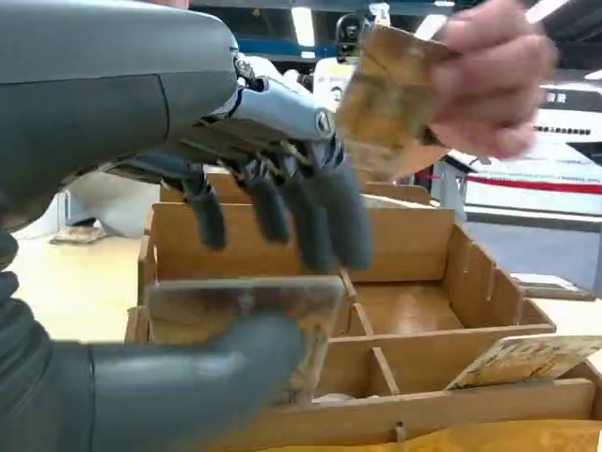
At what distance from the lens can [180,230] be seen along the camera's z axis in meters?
0.254

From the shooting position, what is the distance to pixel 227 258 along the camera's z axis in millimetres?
261

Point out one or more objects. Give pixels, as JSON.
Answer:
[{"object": "card", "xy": [245, 302]}]

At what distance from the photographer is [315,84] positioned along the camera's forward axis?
200.4 centimetres

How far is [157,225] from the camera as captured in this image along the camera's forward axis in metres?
0.251

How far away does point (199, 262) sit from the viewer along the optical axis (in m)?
0.259

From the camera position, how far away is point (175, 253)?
0.257m
